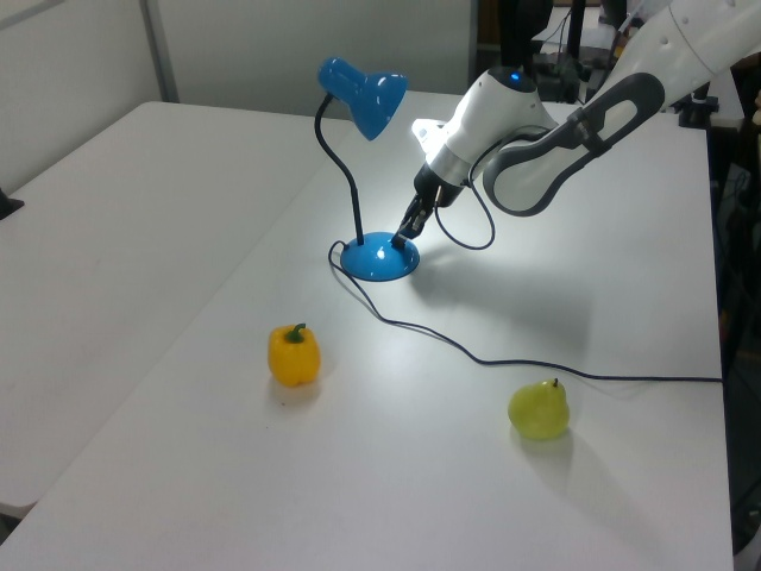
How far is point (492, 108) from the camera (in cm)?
101.2
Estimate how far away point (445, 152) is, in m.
1.079
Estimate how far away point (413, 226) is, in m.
1.153
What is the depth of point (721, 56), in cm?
87.0
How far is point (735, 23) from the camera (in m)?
0.843
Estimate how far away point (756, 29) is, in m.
0.845
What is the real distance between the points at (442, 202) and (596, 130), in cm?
29.2
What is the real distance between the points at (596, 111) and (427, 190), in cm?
30.6
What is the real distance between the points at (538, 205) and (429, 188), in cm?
20.1
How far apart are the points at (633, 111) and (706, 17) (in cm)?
13.0
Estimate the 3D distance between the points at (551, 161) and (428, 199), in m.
0.241
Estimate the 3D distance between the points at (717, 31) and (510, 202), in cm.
31.7
